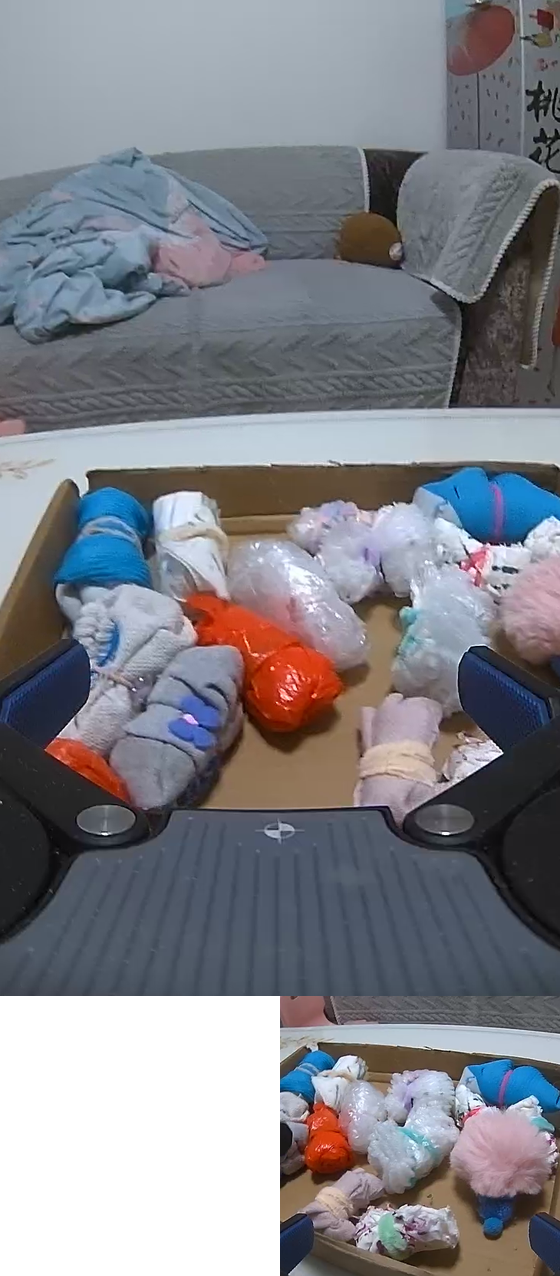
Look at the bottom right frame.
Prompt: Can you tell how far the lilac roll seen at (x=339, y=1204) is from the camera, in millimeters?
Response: 220 mm.

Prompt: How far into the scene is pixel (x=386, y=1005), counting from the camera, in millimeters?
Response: 1198 mm.

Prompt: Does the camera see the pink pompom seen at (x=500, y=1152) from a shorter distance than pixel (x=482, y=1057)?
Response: Yes.

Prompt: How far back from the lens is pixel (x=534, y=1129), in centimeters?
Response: 20.6 cm.

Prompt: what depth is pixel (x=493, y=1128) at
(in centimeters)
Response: 21.1 cm.

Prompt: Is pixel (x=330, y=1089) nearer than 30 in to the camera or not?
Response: Yes.

